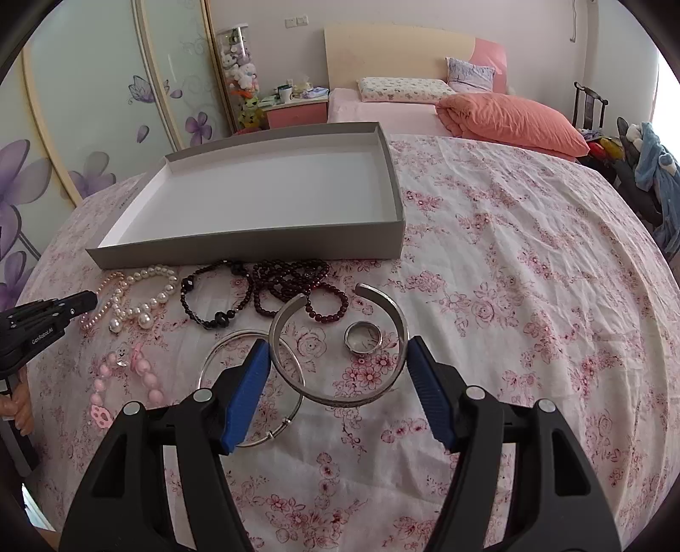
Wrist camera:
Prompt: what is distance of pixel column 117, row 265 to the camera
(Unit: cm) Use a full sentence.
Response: The camera sees pixel column 117, row 265 at a depth of 19.9 cm.

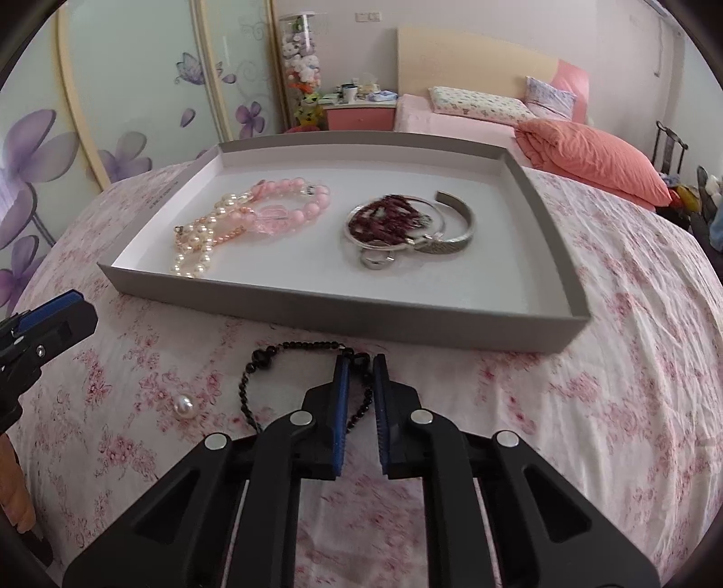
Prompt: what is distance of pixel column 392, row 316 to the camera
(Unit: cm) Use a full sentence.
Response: The camera sees pixel column 392, row 316 at a depth of 11.5 cm.

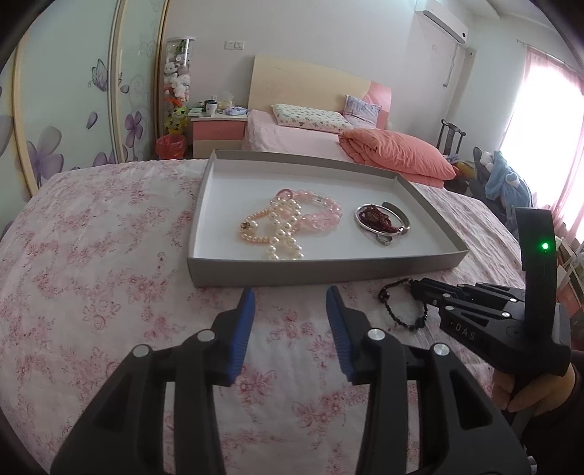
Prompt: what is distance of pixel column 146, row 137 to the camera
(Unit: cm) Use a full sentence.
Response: The camera sees pixel column 146, row 137 at a depth of 145.8 cm.

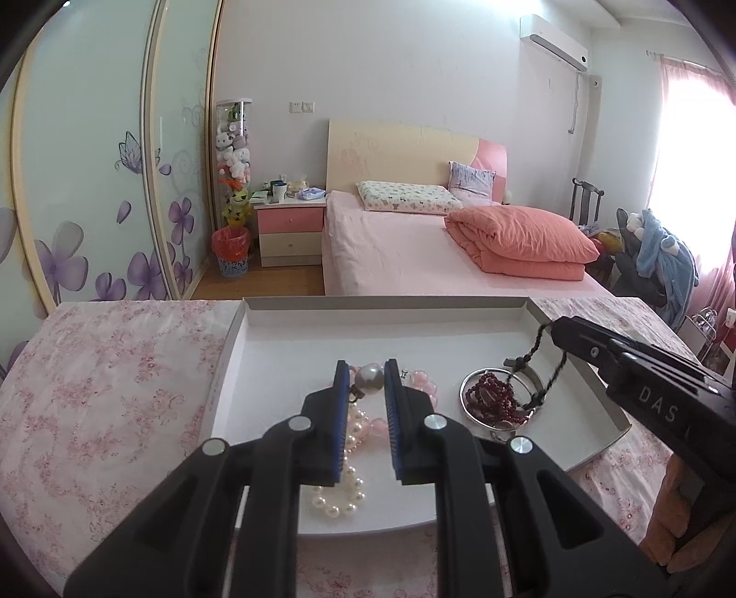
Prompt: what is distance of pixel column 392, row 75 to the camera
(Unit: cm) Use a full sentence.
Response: The camera sees pixel column 392, row 75 at a depth of 155.0 cm.

